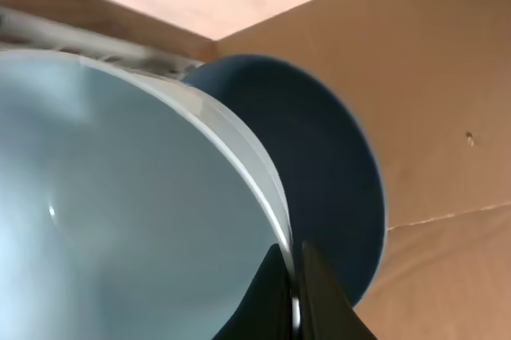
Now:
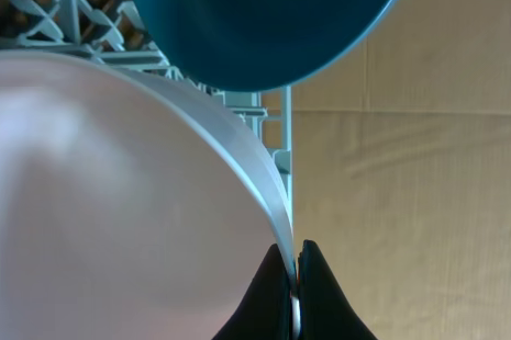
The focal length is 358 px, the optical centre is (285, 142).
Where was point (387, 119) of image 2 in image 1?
[388, 235]
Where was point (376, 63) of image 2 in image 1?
hidden
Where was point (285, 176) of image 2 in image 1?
hidden
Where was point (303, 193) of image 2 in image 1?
hidden
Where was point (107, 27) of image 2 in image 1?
hidden
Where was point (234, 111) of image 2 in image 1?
hidden
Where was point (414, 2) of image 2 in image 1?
[379, 135]
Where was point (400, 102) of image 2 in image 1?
[395, 219]
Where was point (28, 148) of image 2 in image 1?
out of view
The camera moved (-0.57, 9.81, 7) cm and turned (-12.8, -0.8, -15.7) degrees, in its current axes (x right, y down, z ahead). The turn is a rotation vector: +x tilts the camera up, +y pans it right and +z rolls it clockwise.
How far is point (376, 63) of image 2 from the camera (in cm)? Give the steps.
Same point in image 1: hidden, so can't triangulate
Depth ≈ 52.8 cm
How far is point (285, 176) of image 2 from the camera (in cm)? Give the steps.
Same point in image 1: hidden, so can't triangulate
Depth ≈ 45.2 cm
